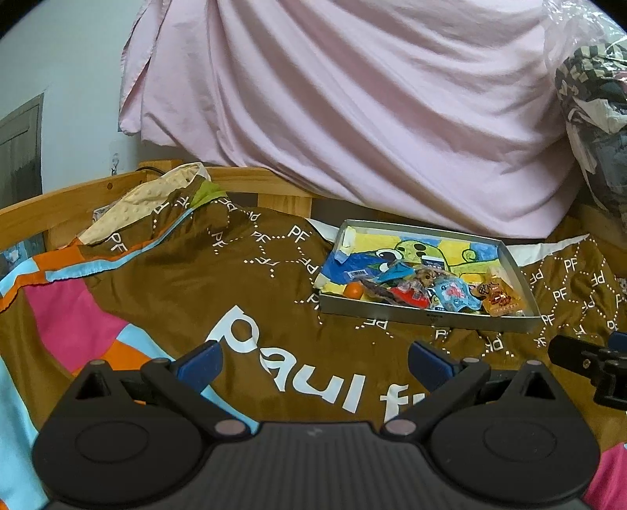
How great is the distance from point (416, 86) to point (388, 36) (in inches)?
5.67

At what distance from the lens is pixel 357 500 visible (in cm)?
3.6

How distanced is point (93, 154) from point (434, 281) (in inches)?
37.68

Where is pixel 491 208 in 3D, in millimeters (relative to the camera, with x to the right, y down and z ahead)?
(384, -138, 543)

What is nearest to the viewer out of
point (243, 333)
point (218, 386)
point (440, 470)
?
point (440, 470)

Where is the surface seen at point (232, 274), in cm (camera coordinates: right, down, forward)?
(-11.1, 0.3, 37.4)

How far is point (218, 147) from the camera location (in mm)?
603

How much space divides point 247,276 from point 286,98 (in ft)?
1.257

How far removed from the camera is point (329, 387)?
10.76 inches

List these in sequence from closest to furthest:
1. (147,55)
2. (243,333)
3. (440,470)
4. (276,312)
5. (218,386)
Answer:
(440,470) < (218,386) < (243,333) < (276,312) < (147,55)

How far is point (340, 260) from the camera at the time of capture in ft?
1.634

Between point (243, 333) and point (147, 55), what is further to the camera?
point (147, 55)

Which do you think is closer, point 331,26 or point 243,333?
point 243,333

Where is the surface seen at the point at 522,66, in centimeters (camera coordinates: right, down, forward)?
(50.9, -50.6, 44.0)

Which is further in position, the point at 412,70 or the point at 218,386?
the point at 412,70

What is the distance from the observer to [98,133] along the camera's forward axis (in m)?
0.609

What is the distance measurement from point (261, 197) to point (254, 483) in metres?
0.606

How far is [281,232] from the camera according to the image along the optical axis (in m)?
0.501

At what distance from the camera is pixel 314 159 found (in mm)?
548

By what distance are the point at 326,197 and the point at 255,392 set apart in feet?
1.491

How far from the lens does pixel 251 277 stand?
0.382m

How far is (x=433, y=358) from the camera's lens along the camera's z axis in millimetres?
117

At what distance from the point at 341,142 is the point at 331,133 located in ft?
0.088
